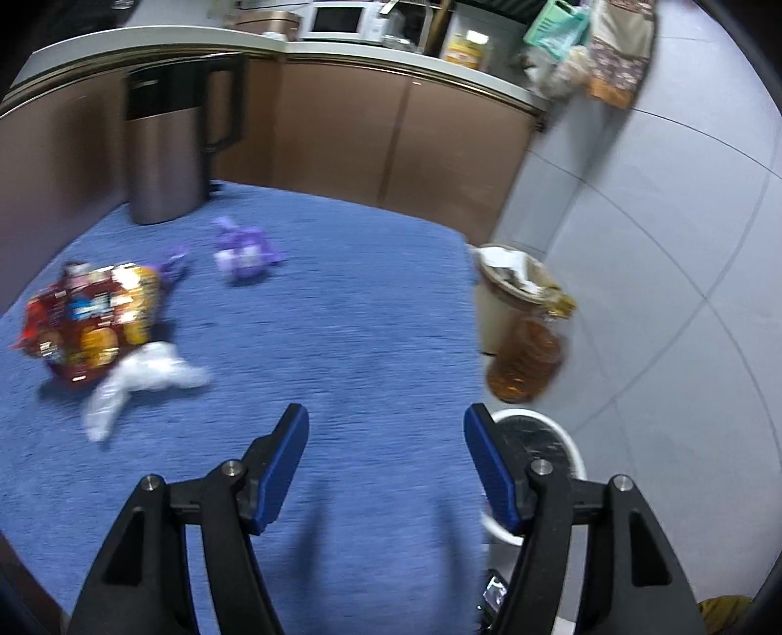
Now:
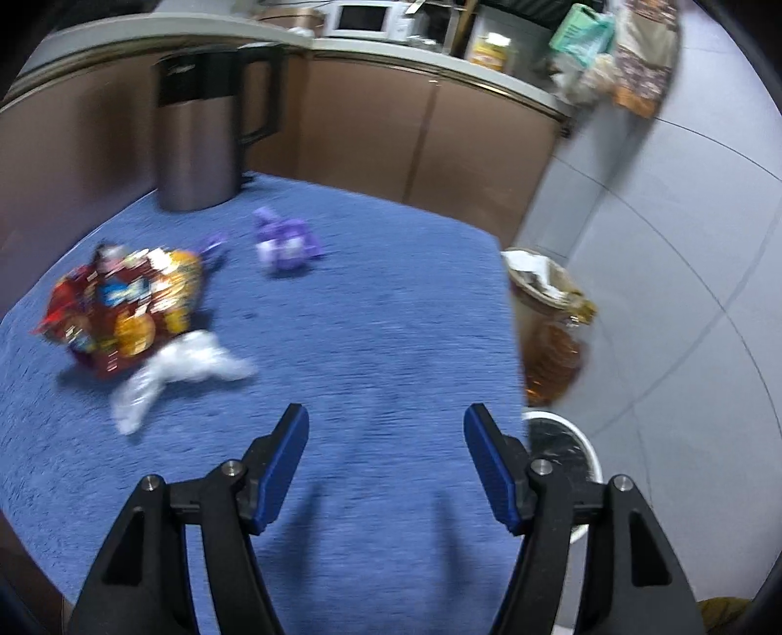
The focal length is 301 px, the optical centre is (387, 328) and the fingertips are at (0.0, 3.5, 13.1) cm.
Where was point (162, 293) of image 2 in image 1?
[123, 307]
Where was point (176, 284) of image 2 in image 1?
[136, 298]
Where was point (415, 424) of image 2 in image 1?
[365, 428]
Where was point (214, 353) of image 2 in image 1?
[172, 363]
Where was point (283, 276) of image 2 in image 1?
[242, 284]
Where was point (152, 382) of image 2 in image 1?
[117, 392]
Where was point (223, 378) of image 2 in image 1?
[181, 386]
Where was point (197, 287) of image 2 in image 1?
[155, 301]
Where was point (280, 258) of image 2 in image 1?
[238, 266]
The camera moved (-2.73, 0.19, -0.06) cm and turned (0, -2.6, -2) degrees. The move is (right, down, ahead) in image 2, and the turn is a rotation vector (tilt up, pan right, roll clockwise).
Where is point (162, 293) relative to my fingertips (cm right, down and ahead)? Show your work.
Match in image 1: (123, 307)
Lens distortion: too large to triangulate
Depth by eye ≈ 15.6 cm
Right of the camera ≈ -14.8 cm
Down from the camera ≈ -2.3 cm
Offset = (right, down, depth) - fingertips = (-14.8, -2.3, 15.6) - (0.0, 3.5, 13.1) = (-14.8, -5.8, 2.5) cm
Between the fingers? no
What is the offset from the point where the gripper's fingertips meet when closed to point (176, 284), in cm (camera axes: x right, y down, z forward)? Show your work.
Match in image 1: (136, 298)
Lens distortion: too large to triangulate
Depth by eye ≈ 16.5 cm
Right of the camera ≈ -14.2 cm
Down from the camera ≈ -3.0 cm
Offset = (right, down, depth) - fingertips = (-14.2, -3.0, 16.5) - (0.0, 3.5, 13.1) = (-14.2, -6.5, 3.4) cm
Between the fingers? no
